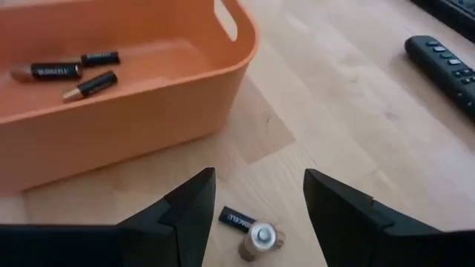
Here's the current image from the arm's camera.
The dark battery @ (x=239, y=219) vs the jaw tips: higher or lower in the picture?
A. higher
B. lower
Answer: B
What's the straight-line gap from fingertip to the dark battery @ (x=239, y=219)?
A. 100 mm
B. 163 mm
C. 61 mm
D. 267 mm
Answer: C
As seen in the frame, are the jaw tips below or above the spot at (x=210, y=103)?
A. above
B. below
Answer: B
